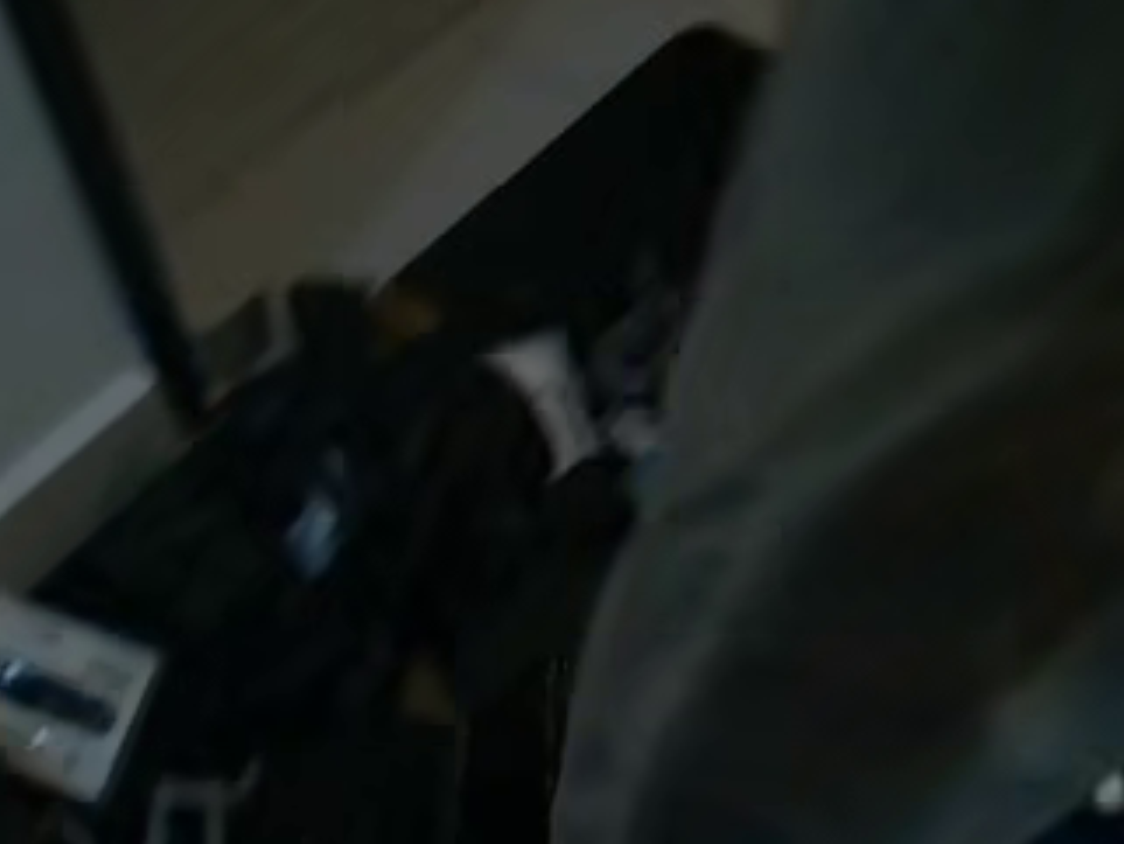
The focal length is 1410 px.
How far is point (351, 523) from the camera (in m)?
0.712
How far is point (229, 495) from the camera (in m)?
0.760
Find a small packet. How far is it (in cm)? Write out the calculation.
Pixel: (50, 691)
Edges: (13, 767), (75, 622)
Apparent size = √((75 - 13)² + (767 - 622)²) = 158 px
Real size ≈ 8.0 cm
Distance = focal length × real size / apparent size = 1410 × 8.0 / 158 = 71.4 cm
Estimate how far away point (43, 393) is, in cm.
70.7
